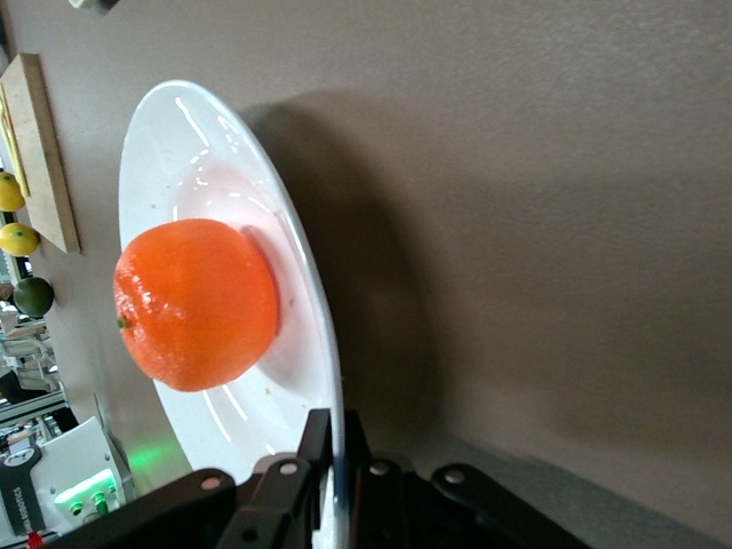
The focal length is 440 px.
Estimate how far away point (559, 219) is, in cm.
10.7
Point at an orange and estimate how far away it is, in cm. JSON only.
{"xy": [195, 291], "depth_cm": 16.8}
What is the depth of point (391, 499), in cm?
10.2
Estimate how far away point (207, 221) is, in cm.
18.9
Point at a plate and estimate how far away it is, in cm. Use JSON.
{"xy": [195, 162], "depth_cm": 20.9}
